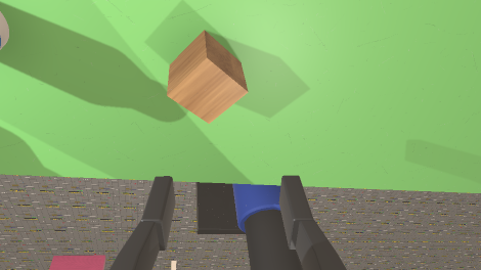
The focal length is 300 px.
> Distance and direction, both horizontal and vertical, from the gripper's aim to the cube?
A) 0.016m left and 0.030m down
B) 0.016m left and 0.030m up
B) 0.016m left and 0.030m up
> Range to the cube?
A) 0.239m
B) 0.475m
A) 0.239m
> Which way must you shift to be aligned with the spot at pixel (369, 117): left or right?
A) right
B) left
A) right
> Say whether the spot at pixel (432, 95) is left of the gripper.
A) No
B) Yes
A) No
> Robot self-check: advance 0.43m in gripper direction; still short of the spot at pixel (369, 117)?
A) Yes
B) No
B) No
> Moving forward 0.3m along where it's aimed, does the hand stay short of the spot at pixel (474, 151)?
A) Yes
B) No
B) No
